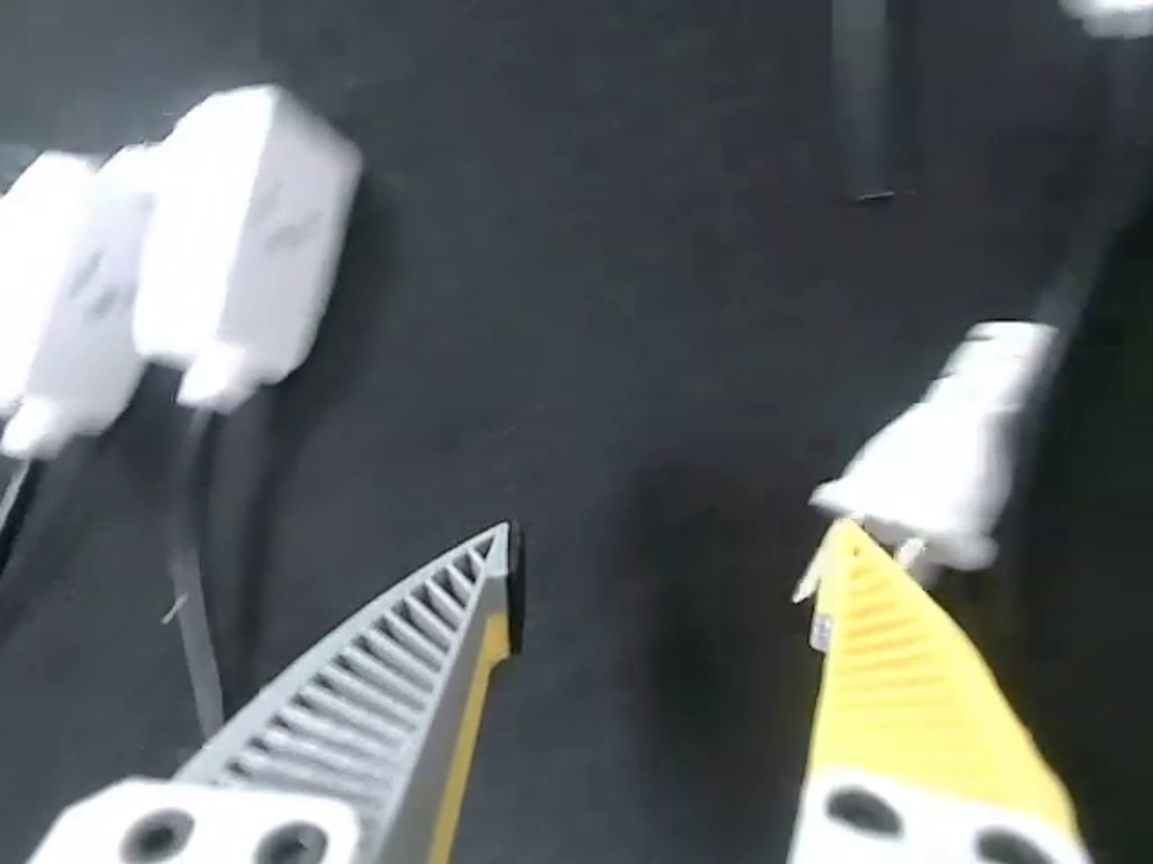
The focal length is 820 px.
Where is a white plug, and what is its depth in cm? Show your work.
Pixel: (258, 179)
Opposite edges: (196, 405), (276, 89)
Span in the image = √((276 - 196)² + (405 - 89)²) = 326 px
Physical span ≈ 6.5 cm
Depth = focal length · physical span / span in the image = 820 · 6.5 / 326 = 16.3 cm
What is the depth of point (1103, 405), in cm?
13.1
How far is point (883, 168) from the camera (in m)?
0.148
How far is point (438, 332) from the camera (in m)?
0.170
